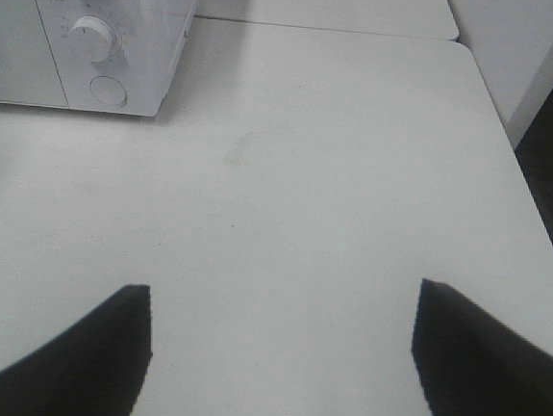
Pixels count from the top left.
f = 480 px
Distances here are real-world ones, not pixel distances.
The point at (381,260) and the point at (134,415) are 23.2 cm apart.
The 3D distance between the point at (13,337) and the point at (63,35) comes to 26.7 cm.
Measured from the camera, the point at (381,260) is 43.0 cm away.
